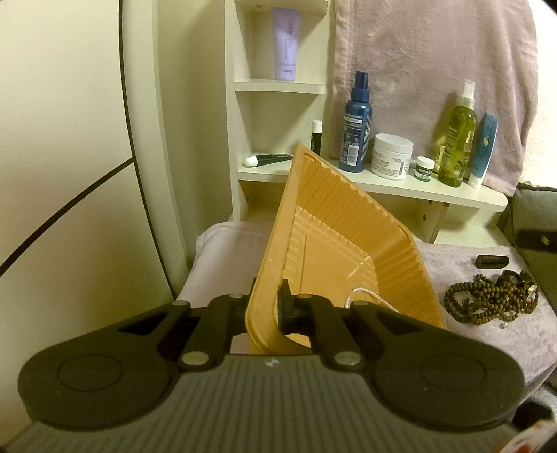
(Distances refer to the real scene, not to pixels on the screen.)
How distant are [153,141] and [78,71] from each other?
197 millimetres

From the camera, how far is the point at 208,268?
34.9 cm

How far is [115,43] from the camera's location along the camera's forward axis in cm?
29.8

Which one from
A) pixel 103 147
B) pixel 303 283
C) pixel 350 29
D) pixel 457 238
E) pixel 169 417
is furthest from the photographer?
pixel 457 238

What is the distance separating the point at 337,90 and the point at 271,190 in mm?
215

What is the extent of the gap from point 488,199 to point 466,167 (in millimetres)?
75

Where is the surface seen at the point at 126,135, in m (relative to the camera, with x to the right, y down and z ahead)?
(-0.261, -0.159, 0.399)

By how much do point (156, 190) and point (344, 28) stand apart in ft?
1.460

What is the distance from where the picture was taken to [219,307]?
92 millimetres

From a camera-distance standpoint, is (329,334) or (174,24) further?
(174,24)

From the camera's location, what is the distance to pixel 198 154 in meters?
0.468

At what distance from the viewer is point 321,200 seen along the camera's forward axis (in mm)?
345

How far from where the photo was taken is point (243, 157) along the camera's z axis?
0.394 meters

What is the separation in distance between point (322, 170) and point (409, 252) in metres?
0.169

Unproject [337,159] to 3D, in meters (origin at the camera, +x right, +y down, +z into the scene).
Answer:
(0.109, -0.105, 0.410)

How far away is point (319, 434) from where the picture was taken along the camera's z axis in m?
0.034

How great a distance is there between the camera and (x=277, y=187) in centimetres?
46.9

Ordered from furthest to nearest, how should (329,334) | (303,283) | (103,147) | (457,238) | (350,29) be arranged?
1. (457,238)
2. (103,147)
3. (350,29)
4. (303,283)
5. (329,334)

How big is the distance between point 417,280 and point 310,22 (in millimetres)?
404

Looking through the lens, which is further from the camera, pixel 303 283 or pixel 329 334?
pixel 303 283

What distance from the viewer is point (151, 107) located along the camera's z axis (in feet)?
1.266

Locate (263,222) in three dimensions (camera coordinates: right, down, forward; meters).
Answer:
(-0.013, 0.000, 0.442)

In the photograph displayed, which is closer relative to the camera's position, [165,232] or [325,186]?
[325,186]
